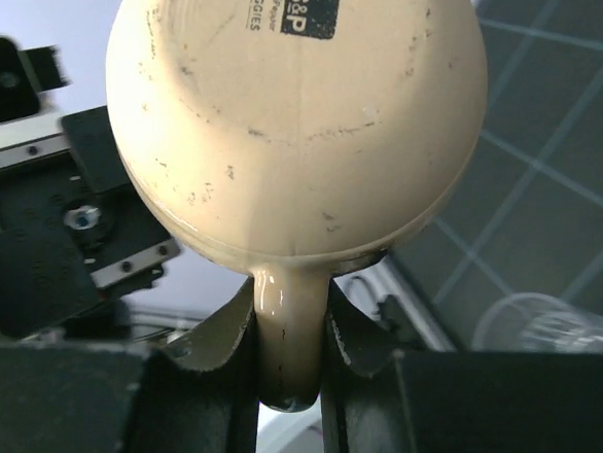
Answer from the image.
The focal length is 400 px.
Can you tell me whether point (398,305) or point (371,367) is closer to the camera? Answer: point (371,367)
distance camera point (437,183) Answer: 9.4 centimetres
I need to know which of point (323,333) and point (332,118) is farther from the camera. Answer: point (323,333)
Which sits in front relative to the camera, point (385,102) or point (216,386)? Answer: point (216,386)
